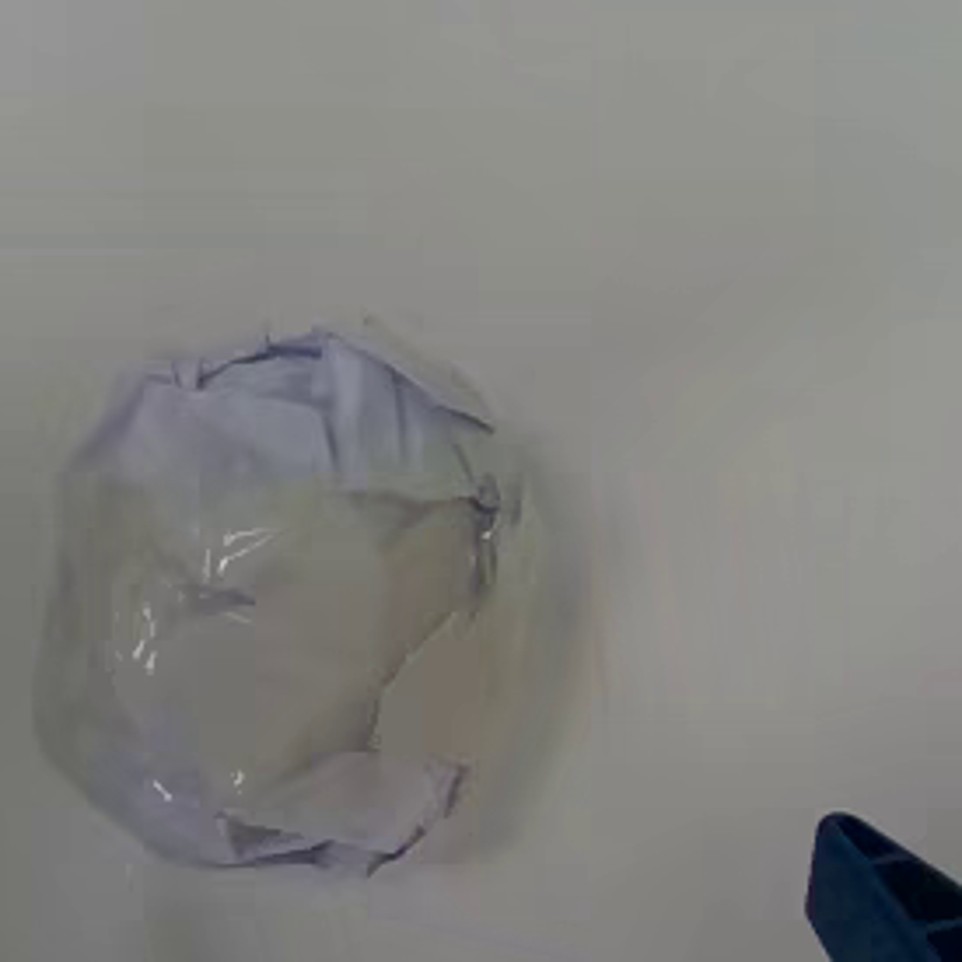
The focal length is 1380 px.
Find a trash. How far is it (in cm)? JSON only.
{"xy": [327, 599], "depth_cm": 17.2}
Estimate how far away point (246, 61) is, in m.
0.271
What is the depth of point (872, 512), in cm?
23.4
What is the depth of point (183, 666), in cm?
17.1
